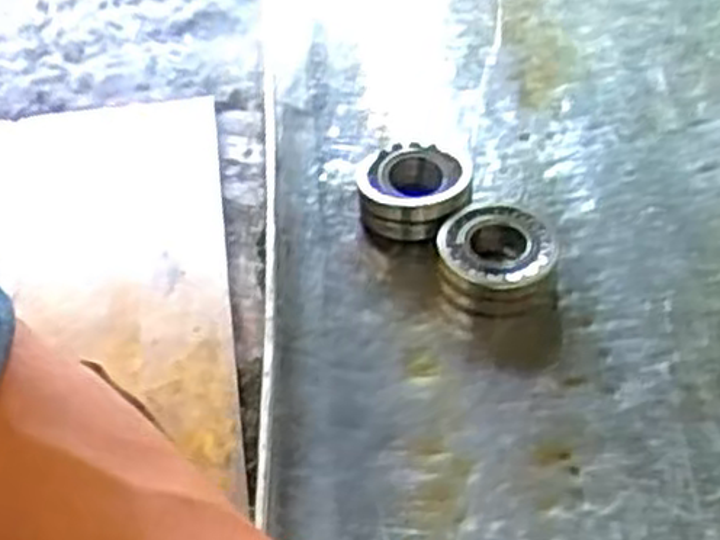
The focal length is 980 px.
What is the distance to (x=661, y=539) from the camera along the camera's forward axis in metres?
0.79

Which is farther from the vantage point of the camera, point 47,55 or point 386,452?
point 47,55

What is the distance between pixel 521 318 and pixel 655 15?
0.60 metres

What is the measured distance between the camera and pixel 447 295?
39.12 inches

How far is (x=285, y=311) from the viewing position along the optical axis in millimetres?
988

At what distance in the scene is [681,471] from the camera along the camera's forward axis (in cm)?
84.8

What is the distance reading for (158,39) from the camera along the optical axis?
166.8cm

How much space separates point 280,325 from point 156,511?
692 millimetres

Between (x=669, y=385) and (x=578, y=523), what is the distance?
18.3 cm

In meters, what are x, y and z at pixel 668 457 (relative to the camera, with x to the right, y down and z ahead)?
(0.269, 0.166, 0.861)

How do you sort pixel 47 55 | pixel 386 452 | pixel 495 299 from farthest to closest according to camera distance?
pixel 47 55 > pixel 495 299 > pixel 386 452

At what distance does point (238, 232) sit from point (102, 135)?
0.35 metres

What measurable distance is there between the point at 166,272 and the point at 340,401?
41.4cm

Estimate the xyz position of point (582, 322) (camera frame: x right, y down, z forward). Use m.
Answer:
(0.218, 0.056, 0.985)

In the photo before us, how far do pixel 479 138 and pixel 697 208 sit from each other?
0.26 meters

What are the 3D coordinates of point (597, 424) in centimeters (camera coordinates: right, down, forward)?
(21.5, 14.3, 89.6)

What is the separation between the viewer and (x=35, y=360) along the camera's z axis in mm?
300

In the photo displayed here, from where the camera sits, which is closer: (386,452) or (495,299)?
(386,452)

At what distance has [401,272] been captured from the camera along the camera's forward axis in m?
1.04

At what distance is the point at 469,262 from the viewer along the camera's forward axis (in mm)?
993

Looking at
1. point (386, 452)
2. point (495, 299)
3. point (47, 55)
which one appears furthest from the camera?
point (47, 55)

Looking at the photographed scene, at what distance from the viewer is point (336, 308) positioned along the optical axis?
1.01 m
